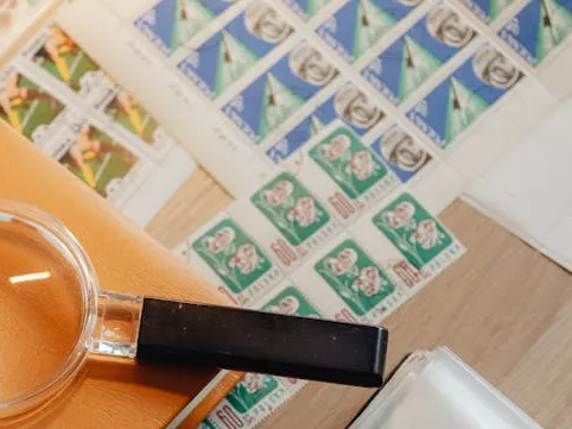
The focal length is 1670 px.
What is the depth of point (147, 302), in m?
0.720
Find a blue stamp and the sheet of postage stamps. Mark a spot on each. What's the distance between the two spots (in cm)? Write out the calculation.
Blue stamp: at (464, 95), depth ≈ 83.1 cm
Sheet of postage stamps: at (313, 263), depth ≈ 81.6 cm
Offset across the image ≈ 11.4 cm
Depth offset = 83.1 - 81.6 = 1.5 cm
Distance = sqrt(offset across the image^2 + depth offset^2) = sqrt(11.4^2 + 1.5^2) = 11.5 cm
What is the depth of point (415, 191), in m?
0.820
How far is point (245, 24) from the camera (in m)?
0.841
